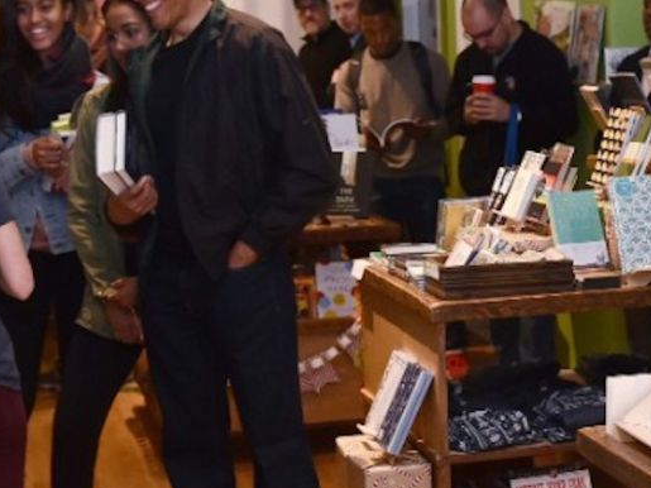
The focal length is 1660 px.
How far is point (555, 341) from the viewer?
6215 mm

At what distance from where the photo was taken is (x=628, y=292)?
3.85 meters

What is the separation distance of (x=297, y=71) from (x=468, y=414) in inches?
38.4

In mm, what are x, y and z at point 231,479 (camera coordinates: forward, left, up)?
(4036, 227, -572)

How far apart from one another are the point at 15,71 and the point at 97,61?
0.87 m

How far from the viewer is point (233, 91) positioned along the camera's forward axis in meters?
3.65

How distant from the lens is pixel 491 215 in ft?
14.0

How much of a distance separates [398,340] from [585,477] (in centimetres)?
59

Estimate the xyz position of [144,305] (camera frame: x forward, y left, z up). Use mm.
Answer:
(3904, 421, -143)

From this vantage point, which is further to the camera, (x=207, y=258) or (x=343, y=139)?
(x=343, y=139)

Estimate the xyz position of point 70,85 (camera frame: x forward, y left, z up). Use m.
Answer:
(4.34, 0.66, 0.41)

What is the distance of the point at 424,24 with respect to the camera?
9306 millimetres

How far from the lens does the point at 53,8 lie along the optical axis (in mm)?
4234

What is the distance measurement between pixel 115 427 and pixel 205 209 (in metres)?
3.01

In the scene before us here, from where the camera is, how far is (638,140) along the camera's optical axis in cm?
397

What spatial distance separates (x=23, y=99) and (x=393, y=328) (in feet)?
3.64

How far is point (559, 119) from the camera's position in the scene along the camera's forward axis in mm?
6103

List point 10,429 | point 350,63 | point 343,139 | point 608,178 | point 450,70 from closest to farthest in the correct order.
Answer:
point 10,429 < point 608,178 < point 343,139 < point 350,63 < point 450,70

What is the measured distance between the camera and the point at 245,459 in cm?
595

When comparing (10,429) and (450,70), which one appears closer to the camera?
(10,429)

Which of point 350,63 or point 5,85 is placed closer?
point 5,85

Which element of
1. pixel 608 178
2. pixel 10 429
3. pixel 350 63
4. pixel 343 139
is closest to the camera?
pixel 10 429

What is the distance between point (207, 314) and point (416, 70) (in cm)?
336
